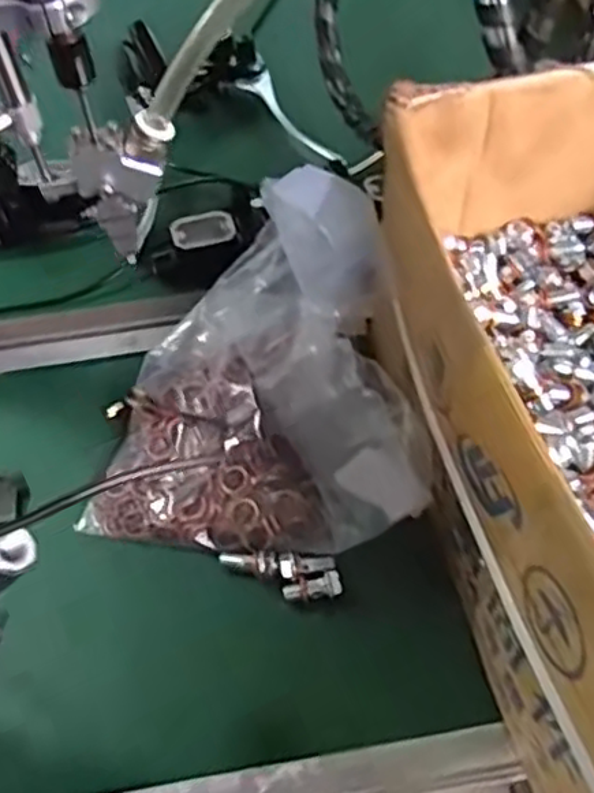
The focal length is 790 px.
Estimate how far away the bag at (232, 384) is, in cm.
41.0
